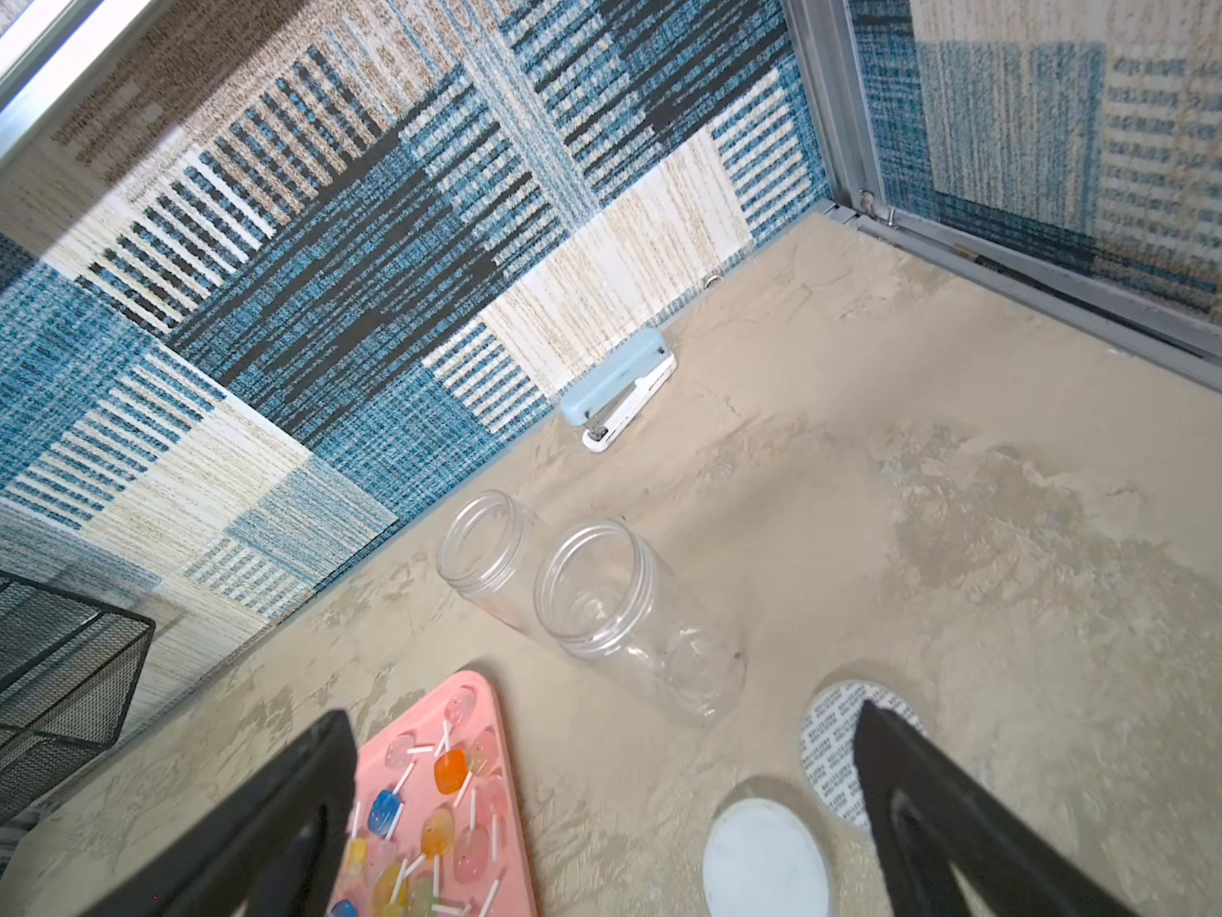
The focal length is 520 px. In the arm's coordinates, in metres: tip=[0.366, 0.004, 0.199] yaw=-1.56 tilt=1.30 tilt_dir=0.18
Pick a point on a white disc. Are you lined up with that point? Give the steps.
White disc: pixel (767, 876)
Spot straight below the gripper: (855, 892)
Offset right in the picture ≈ -0.032 m
Offset up in the picture ≈ 0.005 m
Picture right, in the arm's axes = (cos(yaw), sin(yaw)) = (cos(-1.56), sin(-1.56)) = (0.011, -1.000)
Picture up, in the arm's axes = (-sin(yaw), cos(yaw)) = (1.000, 0.011)
Move = offset right · picture right + offset up · picture up = -0.032 · (0.011, -1.000) + 0.005 · (1.000, 0.011) = (0.005, 0.032) m
Target = tip + move = (0.366, 0.004) + (0.005, 0.032) = (0.371, 0.036) m
Length of the move = √(0.005² + 0.032²) = 0.032 m
Lined up (within 0.02 m)? 0.032 ≥ 0.02, so no
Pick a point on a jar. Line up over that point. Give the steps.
Jar: pixel (619, 613)
Spot straight below the gripper: (855, 892)
Offset right in the picture ≈ -0.038 m
Offset up in the picture ≈ 0.069 m
Picture right, in the arm's axes = (cos(yaw), sin(yaw)) = (cos(-1.56), sin(-1.56)) = (0.011, -1.000)
Picture up, in the arm's axes = (-sin(yaw), cos(yaw)) = (1.000, 0.011)
Move = offset right · picture right + offset up · picture up = -0.038 · (0.011, -1.000) + 0.069 · (1.000, 0.011) = (0.069, 0.039) m
Target = tip + move = (0.366, 0.004) + (0.069, 0.039) = (0.435, 0.043) m
Length of the move = √(0.069² + 0.039²) = 0.079 m
Lined up already (within 0.02 m)? 0.079 ≥ 0.02, so no
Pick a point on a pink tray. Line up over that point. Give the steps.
Pink tray: pixel (467, 685)
Spot straight below the gripper: (855, 892)
Offset right in the picture ≈ -0.231 m
Offset up in the picture ≈ 0.121 m
Picture right, in the arm's axes = (cos(yaw), sin(yaw)) = (cos(-1.56), sin(-1.56)) = (0.011, -1.000)
Picture up, in the arm's axes = (-sin(yaw), cos(yaw)) = (1.000, 0.011)
Move = offset right · picture right + offset up · picture up = -0.231 · (0.011, -1.000) + 0.121 · (1.000, 0.011) = (0.118, 0.232) m
Target = tip + move = (0.366, 0.004) + (0.118, 0.232) = (0.484, 0.236) m
Length of the move = √(0.118² + 0.232²) = 0.260 m
Lined up already (within 0.02 m)? 0.260 ≥ 0.02, so no
